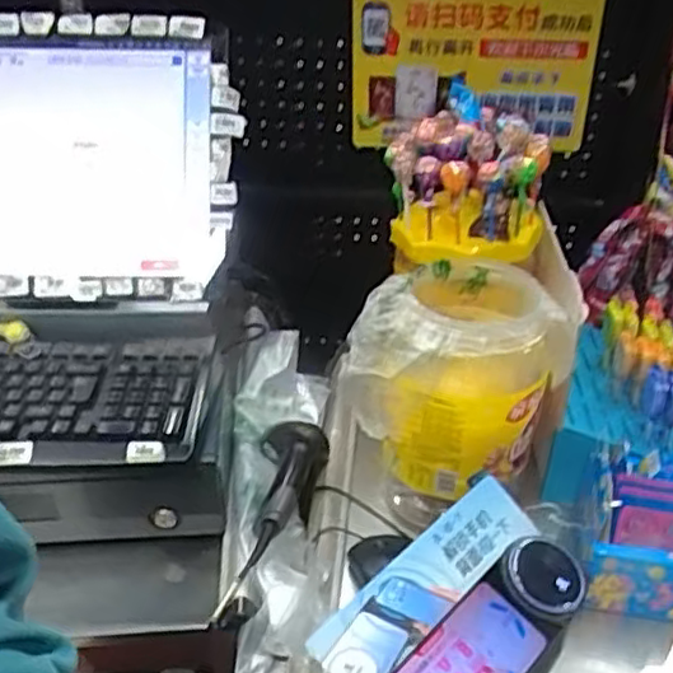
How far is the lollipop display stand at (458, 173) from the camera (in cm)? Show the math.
Endpoints: (461, 81), (461, 258)
Physical span ≈ 17.0 cm
Span in the image = 258 − 81 = 177 px
Focal length ≈ 780 px
Depth = focal length × physical span ÷ span in the image = 780 × 17.0 ÷ 177 = 74.9 cm
